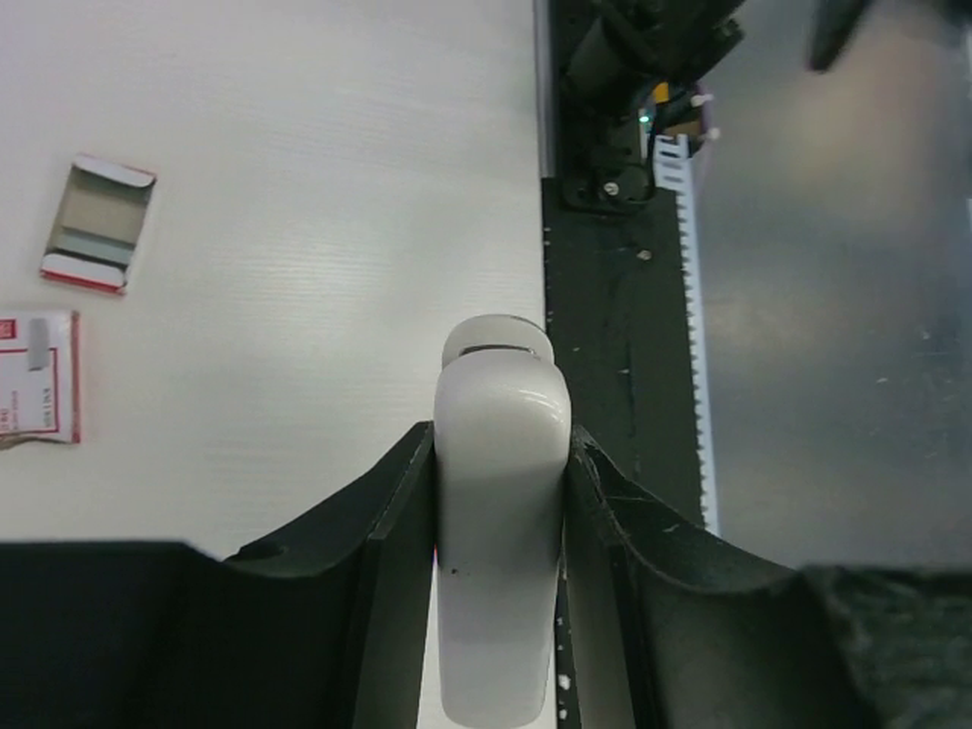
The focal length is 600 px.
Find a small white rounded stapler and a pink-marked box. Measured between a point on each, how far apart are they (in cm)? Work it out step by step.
Small white rounded stapler: pixel (498, 372), depth: about 11.6 cm
Pink-marked box: pixel (38, 380), depth: about 28.8 cm
Gap in the image plane: about 22.4 cm
Depth gap = 28.8 - 11.6 = 17.2 cm
Total distance = sqrt(gap in the image plane^2 + depth gap^2) = sqrt(22.4^2 + 17.2^2) = 28.2 cm
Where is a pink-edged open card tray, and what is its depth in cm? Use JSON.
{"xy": [99, 224], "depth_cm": 31.3}
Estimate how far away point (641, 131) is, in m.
0.446
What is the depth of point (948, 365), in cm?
53.9
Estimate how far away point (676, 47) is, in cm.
32.9
